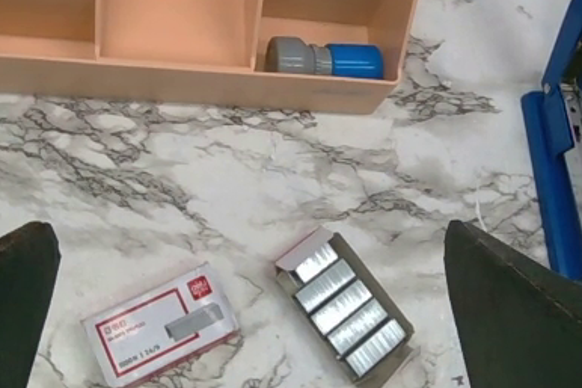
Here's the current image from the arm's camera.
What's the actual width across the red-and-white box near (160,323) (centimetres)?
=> 3.7 cm
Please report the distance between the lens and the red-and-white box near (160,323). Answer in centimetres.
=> 31.6 cm
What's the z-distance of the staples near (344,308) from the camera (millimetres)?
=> 344 mm
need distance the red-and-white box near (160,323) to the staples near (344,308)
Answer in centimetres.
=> 9.6 cm
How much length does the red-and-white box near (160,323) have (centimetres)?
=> 6.7 cm
